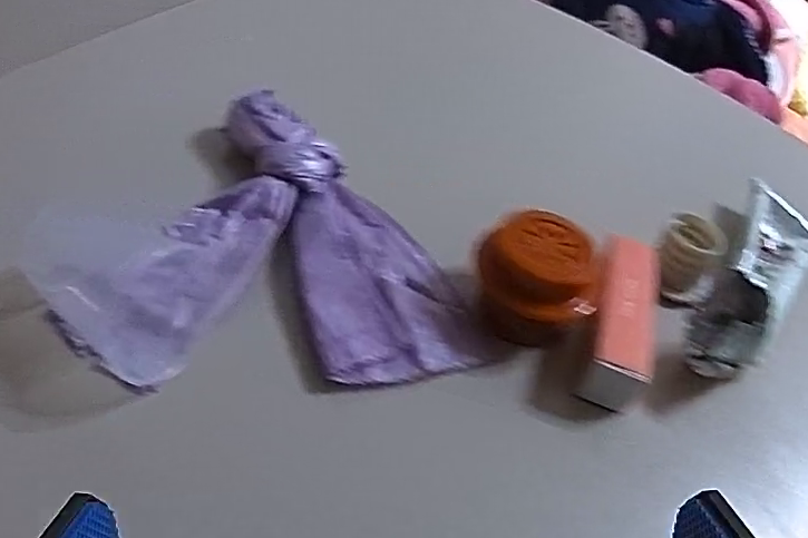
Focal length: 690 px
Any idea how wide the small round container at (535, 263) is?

39 mm

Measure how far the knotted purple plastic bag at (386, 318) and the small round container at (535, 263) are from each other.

51 mm

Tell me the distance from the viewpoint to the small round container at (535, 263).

215 mm

